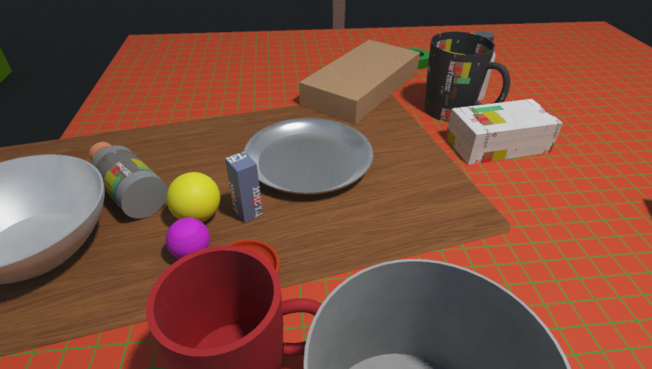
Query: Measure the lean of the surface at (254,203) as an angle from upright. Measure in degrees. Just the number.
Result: 0
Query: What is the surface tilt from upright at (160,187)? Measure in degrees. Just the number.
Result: 0
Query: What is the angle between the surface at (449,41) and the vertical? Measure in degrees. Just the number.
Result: 2
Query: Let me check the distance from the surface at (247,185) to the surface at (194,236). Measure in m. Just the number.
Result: 0.077
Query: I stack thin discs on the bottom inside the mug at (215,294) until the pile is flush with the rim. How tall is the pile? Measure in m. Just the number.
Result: 0.091
